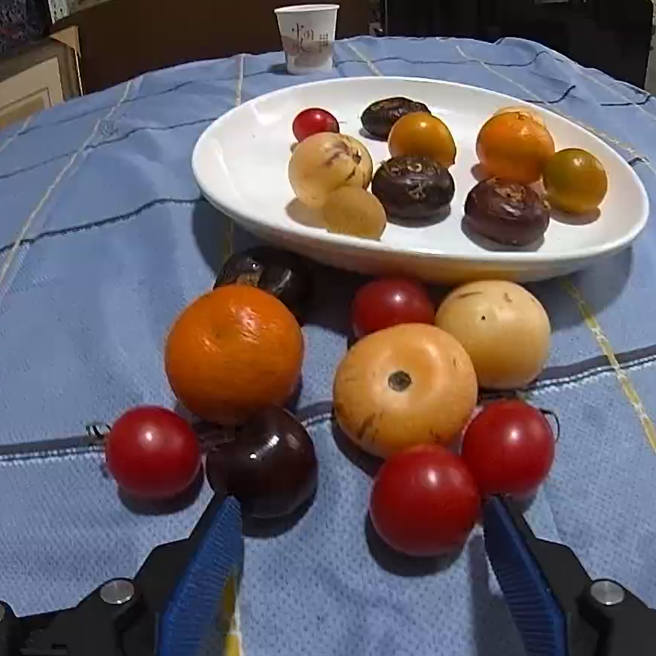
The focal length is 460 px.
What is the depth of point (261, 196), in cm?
22.9
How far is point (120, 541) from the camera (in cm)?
12.8
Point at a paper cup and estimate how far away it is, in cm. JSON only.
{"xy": [306, 26], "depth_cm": 38.7}
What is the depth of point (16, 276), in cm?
21.7
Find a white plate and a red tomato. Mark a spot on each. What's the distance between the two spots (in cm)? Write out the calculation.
White plate: pixel (239, 159), depth ≈ 24.0 cm
Red tomato: pixel (424, 509), depth ≈ 11.2 cm
Difference across the image ≈ 18.4 cm
Depth difference = 24.0 - 11.2 = 12.8 cm
Distance = √(difference across the image² + depth difference²) = √(18.4² + 12.8²) = 22.4 cm
